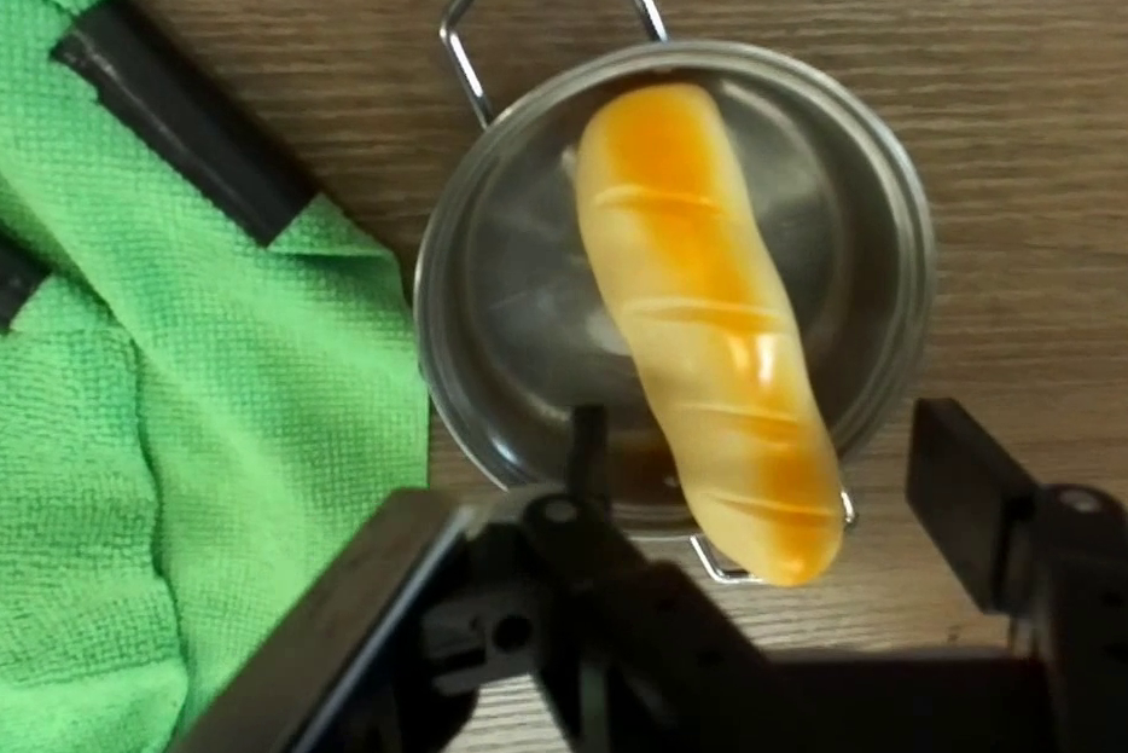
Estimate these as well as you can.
the bread roll at (702, 310) longest visible dimension (millimeters) = 97
depth to the bread roll at (702, 310) (millimeters) = 160
dist the bread roll at (702, 310) to the metal pot at (513, 287) (millimeters) = 49
the bread roll at (702, 310) width, estimated (millimeters) = 32
